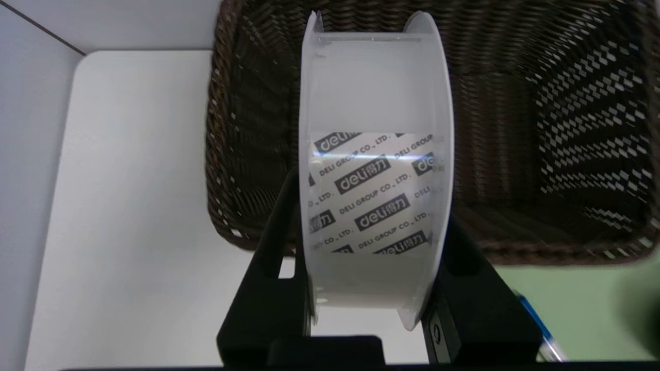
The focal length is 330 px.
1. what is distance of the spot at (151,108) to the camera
around 36.1 centimeters
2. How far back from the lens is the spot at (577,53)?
around 26.6 centimeters
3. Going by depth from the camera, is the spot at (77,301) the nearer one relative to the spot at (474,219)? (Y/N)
N
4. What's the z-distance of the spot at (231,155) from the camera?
around 24.4 centimeters
